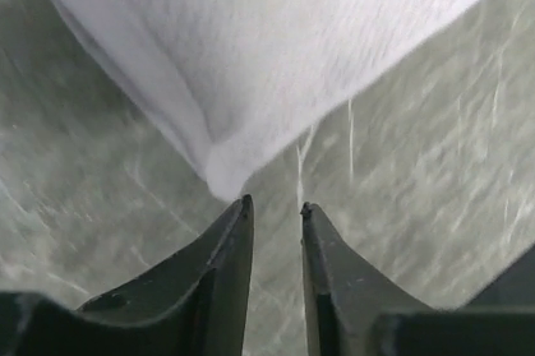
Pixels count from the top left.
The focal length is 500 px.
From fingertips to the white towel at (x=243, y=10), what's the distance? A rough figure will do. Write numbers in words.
seven centimetres
